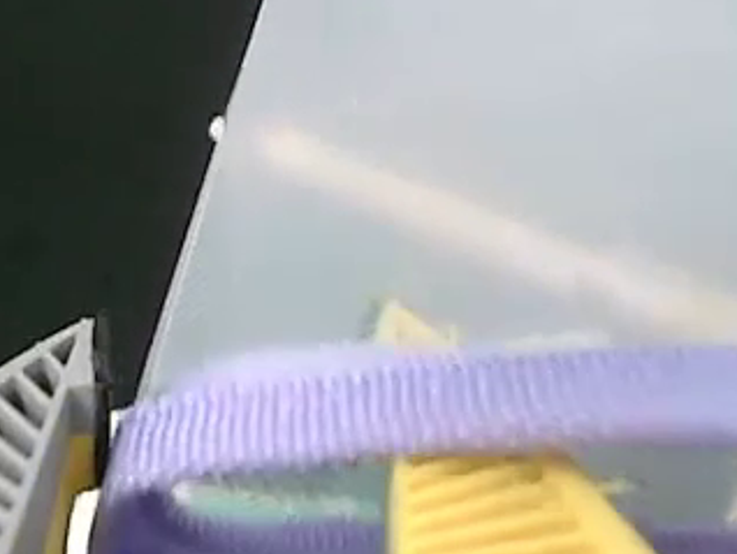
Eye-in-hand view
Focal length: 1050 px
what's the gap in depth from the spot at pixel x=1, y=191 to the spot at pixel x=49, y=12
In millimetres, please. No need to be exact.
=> It's 40 mm deeper.
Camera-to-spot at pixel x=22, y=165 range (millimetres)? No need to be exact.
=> That's 253 mm.
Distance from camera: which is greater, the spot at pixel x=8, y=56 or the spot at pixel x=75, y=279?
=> The spot at pixel x=8, y=56, by depth.
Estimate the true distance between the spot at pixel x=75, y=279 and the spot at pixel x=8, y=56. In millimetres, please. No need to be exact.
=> Around 82 mm, point to point.
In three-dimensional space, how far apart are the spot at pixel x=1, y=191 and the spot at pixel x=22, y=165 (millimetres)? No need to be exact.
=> My estimate is 9 mm.
